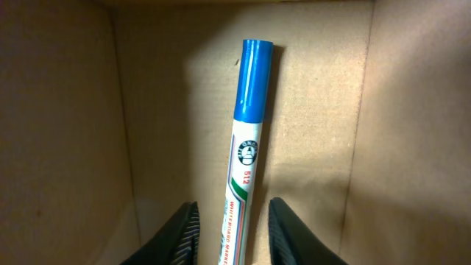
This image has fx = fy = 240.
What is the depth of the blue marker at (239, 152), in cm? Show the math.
True size ~ 1.3 cm
Endpoints: (230, 151), (257, 154)
Apparent size = sqrt((257 - 230)**2 + (154 - 151)**2) = 27 px
Distance from the camera = focal length * true size / apparent size = 240 * 1.3 / 27 = 11.6 cm
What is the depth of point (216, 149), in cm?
13.9
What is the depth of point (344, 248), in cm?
13.7
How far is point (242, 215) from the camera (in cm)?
12.4
